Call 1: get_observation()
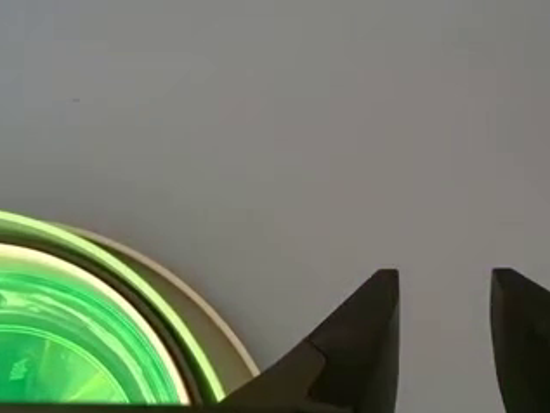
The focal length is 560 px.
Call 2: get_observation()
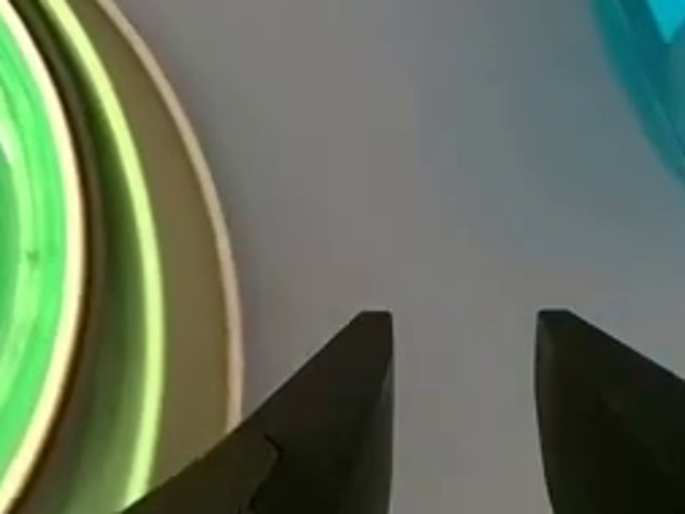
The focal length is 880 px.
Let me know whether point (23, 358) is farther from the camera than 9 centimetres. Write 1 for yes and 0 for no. 1
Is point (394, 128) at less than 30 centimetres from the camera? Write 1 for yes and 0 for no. 1
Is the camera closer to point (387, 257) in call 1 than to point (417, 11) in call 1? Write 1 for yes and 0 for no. 1
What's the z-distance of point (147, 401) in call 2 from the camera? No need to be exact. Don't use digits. Eighteen centimetres.
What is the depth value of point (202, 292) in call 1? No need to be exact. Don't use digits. Twenty-five centimetres.
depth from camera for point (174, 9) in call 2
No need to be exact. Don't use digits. Twenty-two centimetres.
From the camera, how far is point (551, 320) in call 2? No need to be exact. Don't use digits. Ten centimetres.
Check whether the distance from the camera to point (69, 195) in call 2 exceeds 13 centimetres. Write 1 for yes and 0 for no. 1
